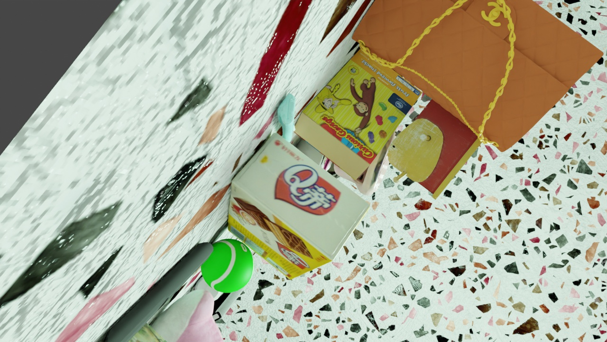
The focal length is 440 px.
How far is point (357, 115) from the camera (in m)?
0.471
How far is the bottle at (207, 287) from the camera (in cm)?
76.6
